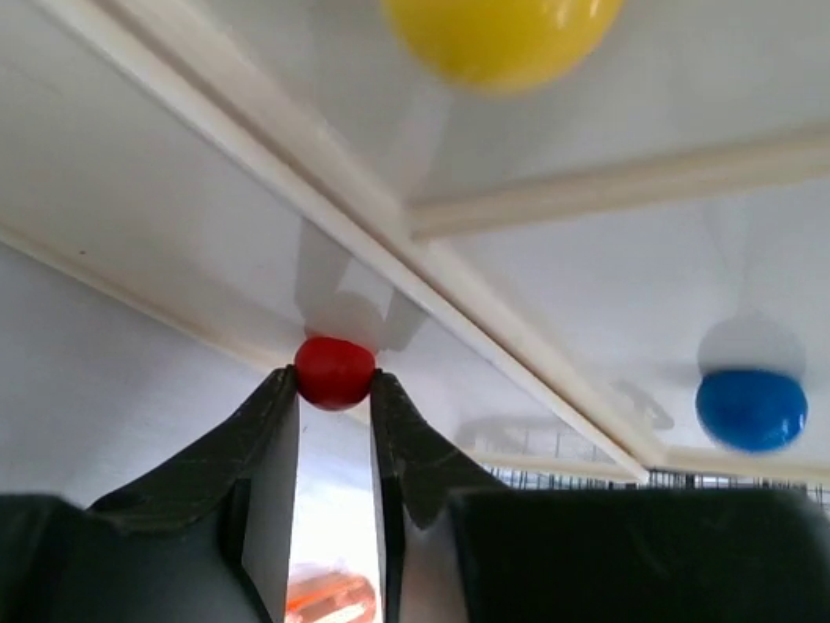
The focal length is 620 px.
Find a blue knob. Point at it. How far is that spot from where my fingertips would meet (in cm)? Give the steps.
Where the fingertips would meet: pixel (331, 383), depth ≈ 14.9 cm
Blue knob: pixel (753, 410), depth ≈ 11.9 cm
Ahead = object depth - fingertip depth = 11.9 - 14.9 = -3.0 cm
Right of the fingertips ≈ 8.4 cm
Down from the fingertips ≈ 0.2 cm
Distance = √(ahead² + right² + down²) = √((-3.0)² + 8.4² + 0.2²) = 8.9 cm
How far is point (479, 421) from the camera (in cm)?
18.9
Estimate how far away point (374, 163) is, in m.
0.08
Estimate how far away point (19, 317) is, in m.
0.13
